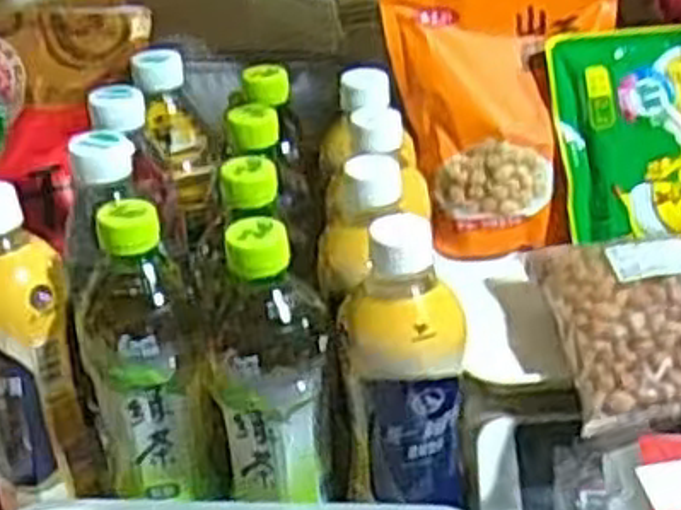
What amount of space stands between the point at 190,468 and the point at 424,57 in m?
0.297

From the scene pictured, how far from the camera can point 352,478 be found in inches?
23.22

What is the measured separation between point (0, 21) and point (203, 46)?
15.3 cm

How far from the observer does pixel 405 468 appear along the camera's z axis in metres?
0.566

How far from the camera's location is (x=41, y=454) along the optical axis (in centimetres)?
63.1

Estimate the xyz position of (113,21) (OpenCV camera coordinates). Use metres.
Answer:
(-0.153, -0.158, 0.760)

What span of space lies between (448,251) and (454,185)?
43 millimetres

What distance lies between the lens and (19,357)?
59.6 cm

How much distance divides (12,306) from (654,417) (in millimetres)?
334

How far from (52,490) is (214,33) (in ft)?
1.219

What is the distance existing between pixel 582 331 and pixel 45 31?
42.7cm

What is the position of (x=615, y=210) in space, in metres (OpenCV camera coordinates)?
(0.175, -0.028, 0.696)

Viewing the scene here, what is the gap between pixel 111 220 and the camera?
0.556 meters

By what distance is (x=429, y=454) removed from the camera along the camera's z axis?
56.5 centimetres

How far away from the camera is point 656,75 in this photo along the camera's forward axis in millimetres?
702

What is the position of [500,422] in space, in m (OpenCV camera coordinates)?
(0.087, 0.091, 0.593)

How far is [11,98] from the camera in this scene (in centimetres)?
76.2

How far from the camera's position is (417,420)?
55.3cm
